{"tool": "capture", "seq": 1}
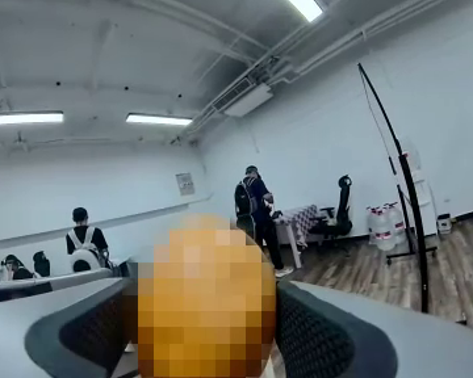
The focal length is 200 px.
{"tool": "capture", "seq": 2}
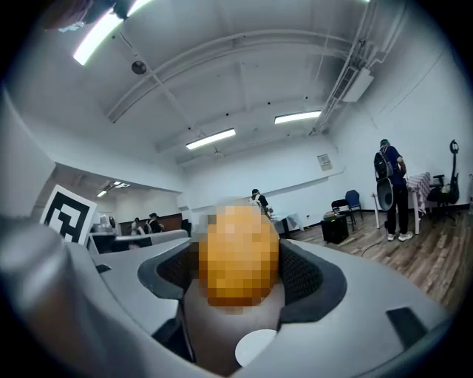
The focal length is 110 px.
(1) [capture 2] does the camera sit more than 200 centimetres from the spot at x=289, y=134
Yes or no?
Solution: Yes
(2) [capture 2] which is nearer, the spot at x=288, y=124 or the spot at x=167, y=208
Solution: That would be the spot at x=288, y=124.
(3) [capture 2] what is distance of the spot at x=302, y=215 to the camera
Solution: 343 centimetres or so.
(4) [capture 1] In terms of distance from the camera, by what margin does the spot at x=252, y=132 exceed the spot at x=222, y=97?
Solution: It's 77 centimetres farther away.
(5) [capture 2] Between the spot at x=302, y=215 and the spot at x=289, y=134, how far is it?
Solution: Close to 282 centimetres.
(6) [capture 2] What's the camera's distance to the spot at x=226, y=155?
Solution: About 417 centimetres.
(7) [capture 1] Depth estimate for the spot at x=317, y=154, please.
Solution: It's about 355 centimetres away.
